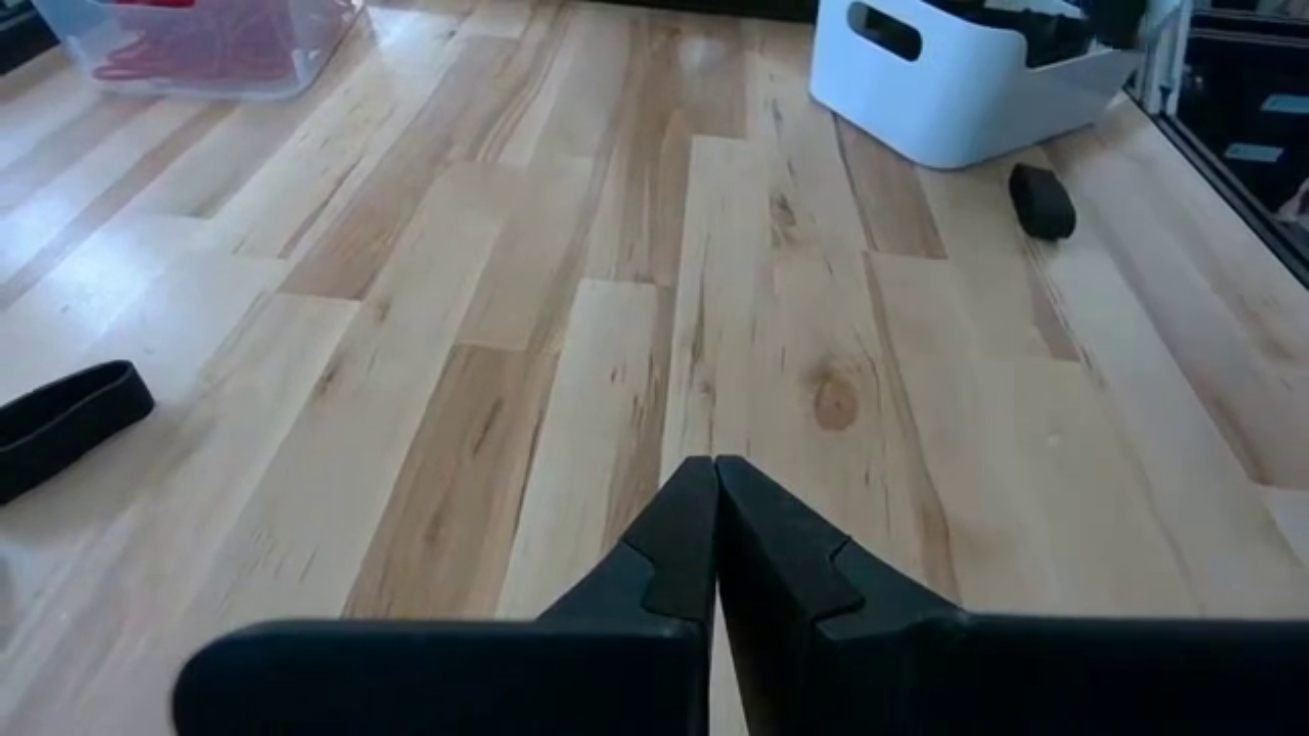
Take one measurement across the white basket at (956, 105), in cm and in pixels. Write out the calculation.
Actual size ≈ 18.6 cm
Edges: (812, 57), (1089, 122)
Size in pixels = √((1089 - 812)² + (122 - 57)²) = 285 px
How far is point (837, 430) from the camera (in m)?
0.249
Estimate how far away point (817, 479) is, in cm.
23.3
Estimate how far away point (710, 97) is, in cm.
43.1
